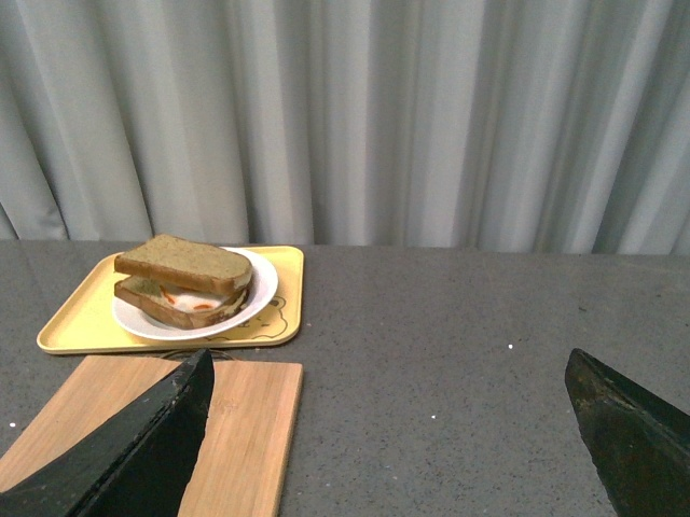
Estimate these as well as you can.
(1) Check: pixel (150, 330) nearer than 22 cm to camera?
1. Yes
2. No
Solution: 2
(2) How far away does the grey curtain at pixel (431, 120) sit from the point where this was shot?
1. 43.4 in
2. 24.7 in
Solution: 2
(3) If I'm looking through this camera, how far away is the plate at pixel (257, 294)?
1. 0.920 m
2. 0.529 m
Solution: 2
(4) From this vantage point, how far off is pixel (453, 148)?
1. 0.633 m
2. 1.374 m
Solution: 1
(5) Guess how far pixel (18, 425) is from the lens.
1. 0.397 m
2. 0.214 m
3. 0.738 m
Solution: 1
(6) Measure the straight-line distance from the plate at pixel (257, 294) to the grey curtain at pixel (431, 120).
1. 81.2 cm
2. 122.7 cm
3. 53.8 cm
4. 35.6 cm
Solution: 4
